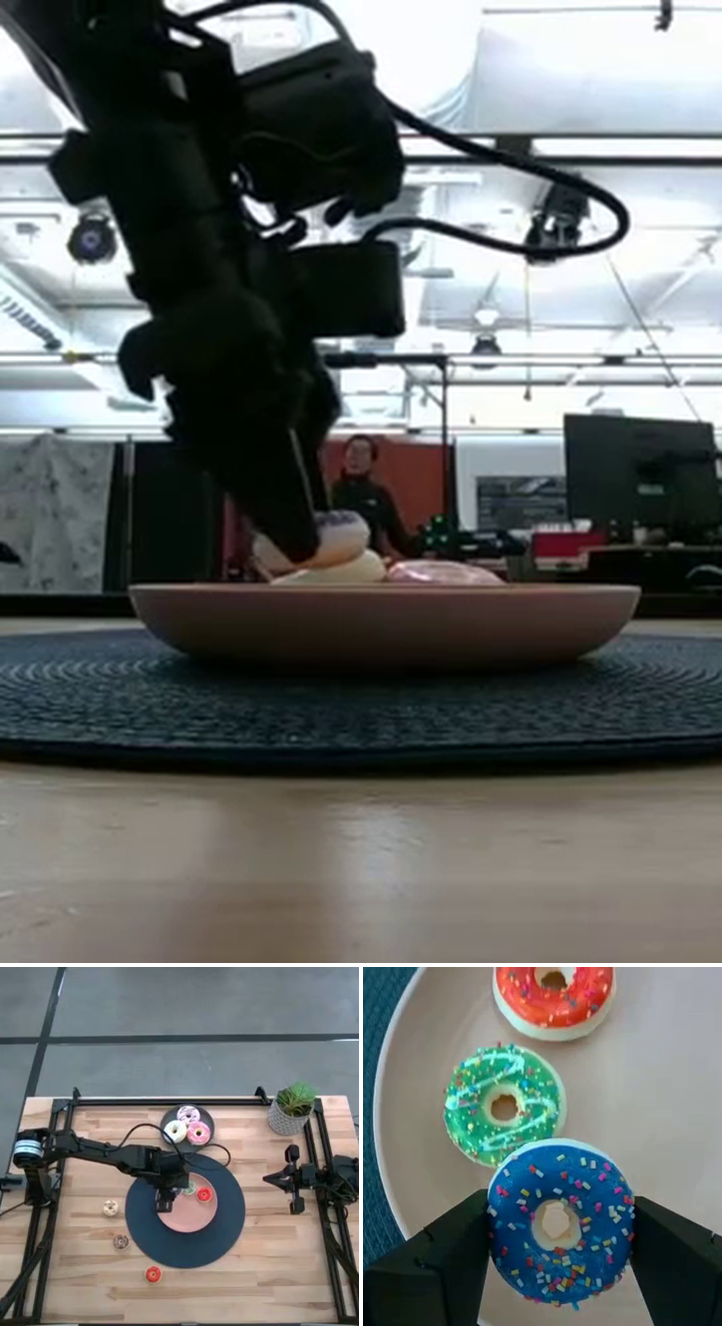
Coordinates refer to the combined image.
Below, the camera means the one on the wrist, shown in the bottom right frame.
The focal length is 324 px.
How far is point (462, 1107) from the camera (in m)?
0.121
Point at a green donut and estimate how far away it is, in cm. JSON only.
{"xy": [503, 1105], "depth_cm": 12.9}
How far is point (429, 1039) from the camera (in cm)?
13.1
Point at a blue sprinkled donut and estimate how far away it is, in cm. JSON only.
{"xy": [558, 1222], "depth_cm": 9.4}
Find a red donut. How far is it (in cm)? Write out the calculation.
Pixel: (554, 998)
Edges: (497, 1004), (610, 1004)
Size in the image = 610 − 497 = 113 px
True size ≈ 4.5 cm
Distance = focal length × true size / size in the image = 324 × 4.5 / 113 = 12.9 cm
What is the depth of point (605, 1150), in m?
0.140
